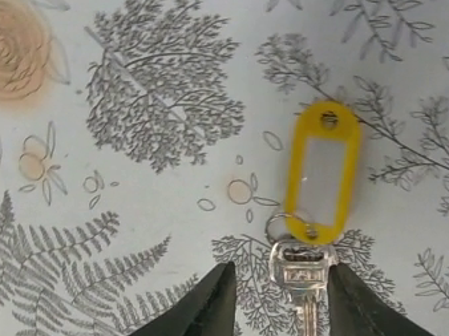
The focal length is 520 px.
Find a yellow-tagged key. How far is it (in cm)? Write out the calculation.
Pixel: (326, 141)
Endpoints: (311, 244), (332, 103)
Apparent size = sqrt((332 - 311)^2 + (244 - 103)^2) = 143 px
Actual size: about 4.9 cm
Depth = focal length * actual size / apparent size = 520 * 4.9 / 143 = 17.8 cm
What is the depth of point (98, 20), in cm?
17.2
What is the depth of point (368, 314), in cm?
10.1
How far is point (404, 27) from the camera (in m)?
0.157
